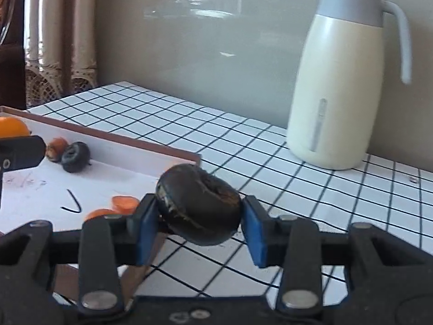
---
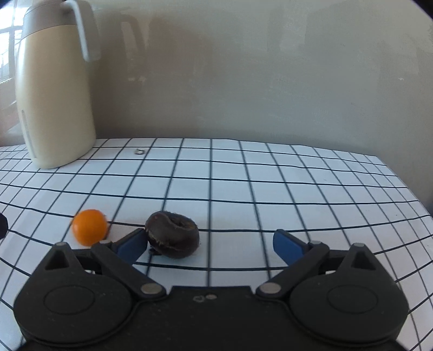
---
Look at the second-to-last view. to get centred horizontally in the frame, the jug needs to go left.
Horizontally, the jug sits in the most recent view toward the left.
